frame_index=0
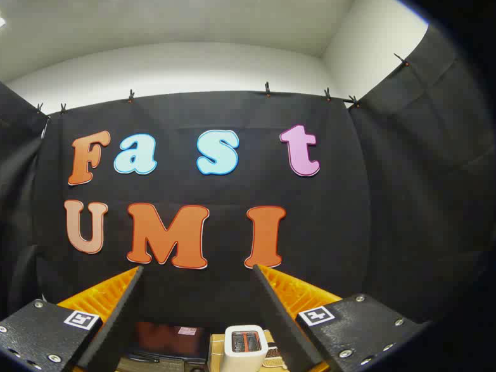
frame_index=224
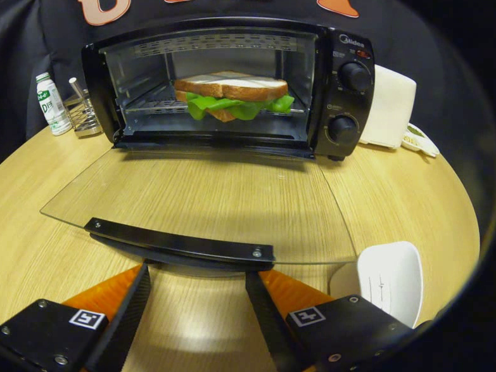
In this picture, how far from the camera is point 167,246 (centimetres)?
12.4 cm.
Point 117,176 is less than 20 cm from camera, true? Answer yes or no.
No.
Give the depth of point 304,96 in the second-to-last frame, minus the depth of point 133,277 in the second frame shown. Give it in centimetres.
90.4 cm.
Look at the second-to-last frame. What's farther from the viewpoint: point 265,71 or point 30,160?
Point 265,71.
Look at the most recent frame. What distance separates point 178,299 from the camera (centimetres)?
13.5 cm.
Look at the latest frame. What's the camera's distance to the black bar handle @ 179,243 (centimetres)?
12.8 cm.
